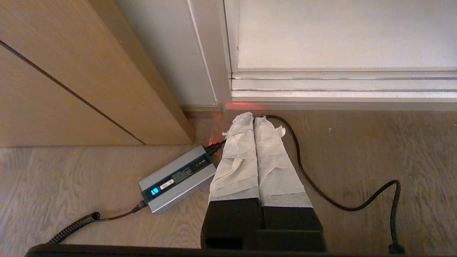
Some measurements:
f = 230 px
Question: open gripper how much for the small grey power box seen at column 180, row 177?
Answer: That'd be about 105 millimeters.

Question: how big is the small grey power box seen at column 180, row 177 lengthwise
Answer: I'd put the small grey power box seen at column 180, row 177 at 221 millimeters.

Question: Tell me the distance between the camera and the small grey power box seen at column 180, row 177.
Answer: That's 674 millimeters.

